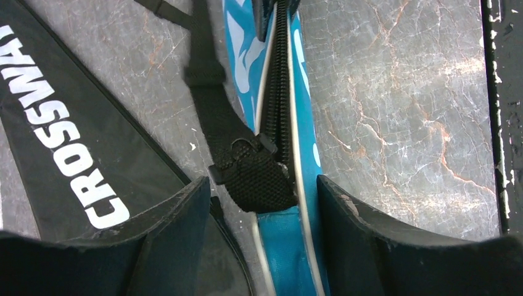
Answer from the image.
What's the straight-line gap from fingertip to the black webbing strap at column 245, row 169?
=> approx 1.7 inches
